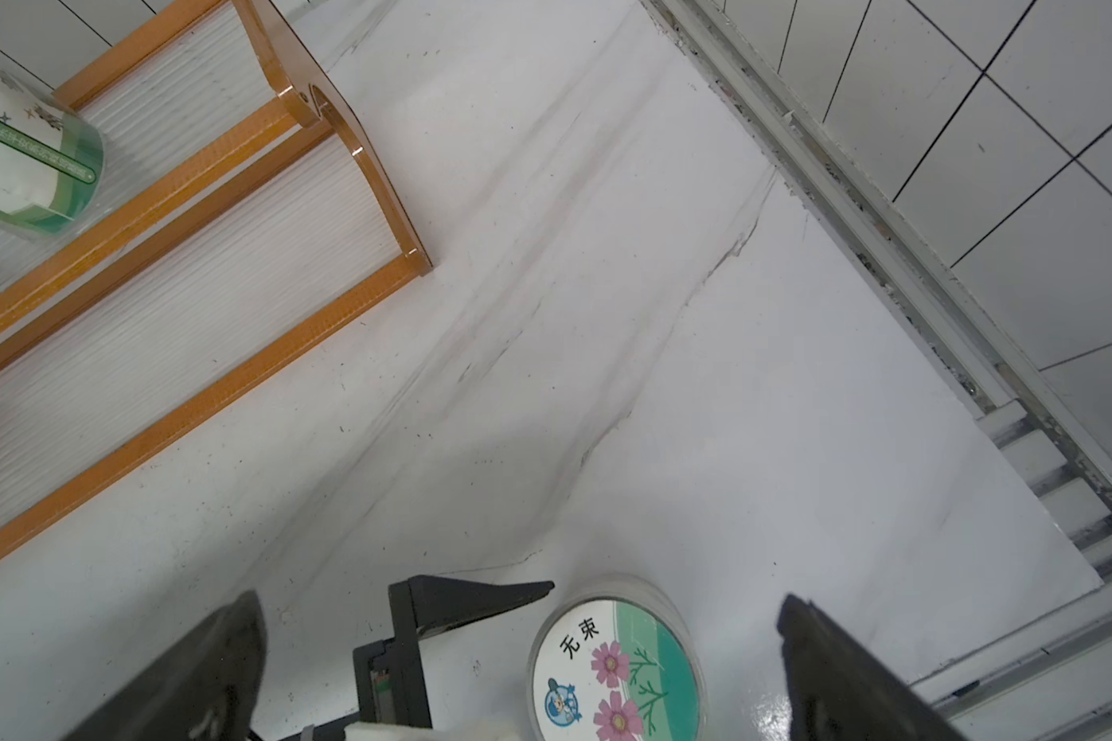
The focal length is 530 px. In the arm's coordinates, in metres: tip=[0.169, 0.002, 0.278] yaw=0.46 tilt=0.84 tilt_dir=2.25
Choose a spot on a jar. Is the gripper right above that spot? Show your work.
Jar: at (614, 688)
Spot straight below the gripper: (619, 568)
Gap right in the image ≈ 0.002 m
Gap up in the image ≈ -0.044 m
Image right, in the arm's axes = (cos(yaw), sin(yaw)) = (cos(0.46), sin(0.46)) = (0.896, 0.444)
Image up, in the arm's axes = (-sin(yaw), cos(yaw)) = (-0.444, 0.896)
Move = gap right × image right + gap up × image up = 0.002 × (0.896, 0.444) + (-0.044) × (-0.444, 0.896) = (0.021, -0.039) m
Goal = tip + move = (0.169, 0.002) + (0.021, -0.039) = (0.190, -0.037) m
Distance to move = √(0.021² + (-0.039)²) = 0.044 m
Lined up (within 0.02 m)? 0.044 ≥ 0.02, so no
